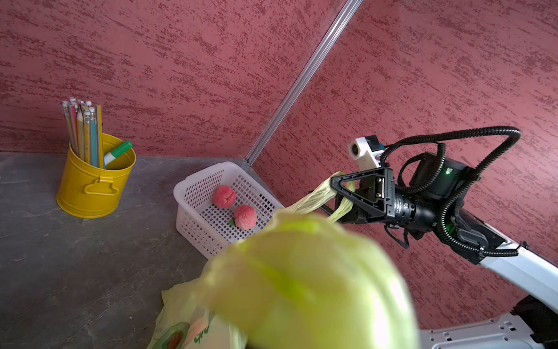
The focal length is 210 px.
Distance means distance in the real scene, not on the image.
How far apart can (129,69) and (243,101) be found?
351 mm

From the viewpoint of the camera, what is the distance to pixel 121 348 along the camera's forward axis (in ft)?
0.922

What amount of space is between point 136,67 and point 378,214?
20.62 inches

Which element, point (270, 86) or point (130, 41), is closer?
point (130, 41)

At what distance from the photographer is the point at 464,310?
0.663m

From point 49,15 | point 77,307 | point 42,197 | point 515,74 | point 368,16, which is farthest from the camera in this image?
point 368,16

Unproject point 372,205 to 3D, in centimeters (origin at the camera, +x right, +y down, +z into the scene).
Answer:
(12.7, 3.9, 28.6)

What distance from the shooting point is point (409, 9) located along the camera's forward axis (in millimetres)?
698

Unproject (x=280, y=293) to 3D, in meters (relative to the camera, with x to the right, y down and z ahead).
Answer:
(0.000, 0.042, 0.077)

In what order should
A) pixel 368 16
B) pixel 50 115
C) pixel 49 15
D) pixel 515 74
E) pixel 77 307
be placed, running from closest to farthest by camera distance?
pixel 77 307 < pixel 49 15 < pixel 50 115 < pixel 515 74 < pixel 368 16

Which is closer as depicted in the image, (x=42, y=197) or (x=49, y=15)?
(x=49, y=15)

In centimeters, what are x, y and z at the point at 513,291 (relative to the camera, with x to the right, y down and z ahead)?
(67.4, 31.5, 60.7)

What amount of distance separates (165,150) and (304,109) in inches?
21.96

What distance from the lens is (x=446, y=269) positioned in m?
0.680

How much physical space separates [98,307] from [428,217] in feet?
1.687

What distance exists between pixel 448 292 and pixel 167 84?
1.008 m

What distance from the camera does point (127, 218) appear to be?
16.32 inches

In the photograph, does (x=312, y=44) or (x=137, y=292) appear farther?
(x=312, y=44)

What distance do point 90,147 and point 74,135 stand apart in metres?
0.025

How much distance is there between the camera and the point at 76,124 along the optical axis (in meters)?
0.292

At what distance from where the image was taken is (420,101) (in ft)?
2.280

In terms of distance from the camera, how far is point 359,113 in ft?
2.577

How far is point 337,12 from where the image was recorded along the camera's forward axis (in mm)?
760
